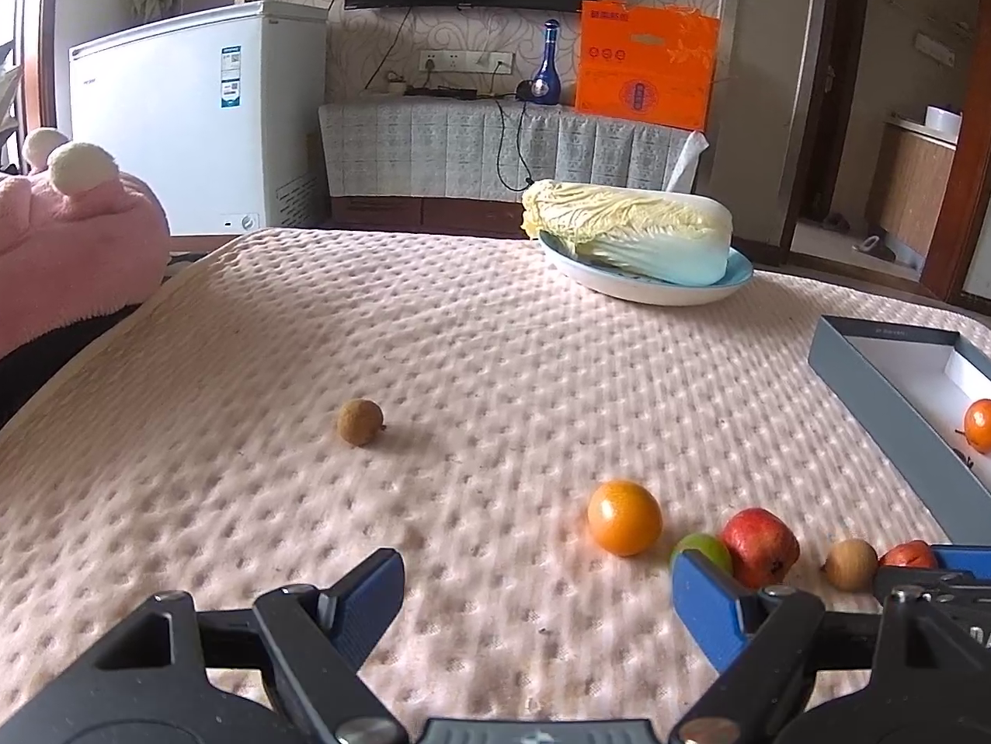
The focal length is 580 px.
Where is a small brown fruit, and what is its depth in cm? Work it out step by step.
Position in the image: (359, 421)
Endpoints: (344, 441), (374, 402)
Apparent size = sqrt((374 - 344)**2 + (441 - 402)**2) = 49 px
True size ~ 2.6 cm
Distance = focal length * true size / apparent size = 580 * 2.6 / 49 = 30.8 cm
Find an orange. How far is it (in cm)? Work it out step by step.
Position in the image: (625, 517)
Endpoints: (625, 479), (625, 557)
Apparent size = 557 - 479 = 78 px
True size ~ 3.4 cm
Distance = focal length * true size / apparent size = 580 * 3.4 / 78 = 25.3 cm
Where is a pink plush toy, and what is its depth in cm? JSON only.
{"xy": [60, 256], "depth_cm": 29.9}
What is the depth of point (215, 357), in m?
0.352
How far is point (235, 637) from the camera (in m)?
0.086
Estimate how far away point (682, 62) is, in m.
1.454
